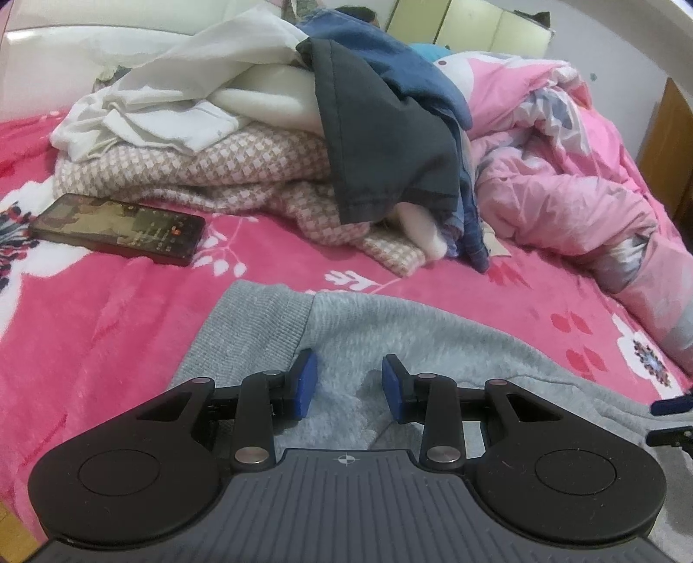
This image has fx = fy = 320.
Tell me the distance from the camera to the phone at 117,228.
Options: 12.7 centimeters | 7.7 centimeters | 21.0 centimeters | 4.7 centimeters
21.0 centimeters
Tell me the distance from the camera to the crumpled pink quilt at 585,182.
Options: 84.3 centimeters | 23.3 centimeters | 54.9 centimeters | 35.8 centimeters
54.9 centimeters
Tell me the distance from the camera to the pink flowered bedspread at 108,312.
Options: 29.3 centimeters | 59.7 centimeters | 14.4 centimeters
14.4 centimeters
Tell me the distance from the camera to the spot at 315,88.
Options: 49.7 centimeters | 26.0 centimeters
26.0 centimeters
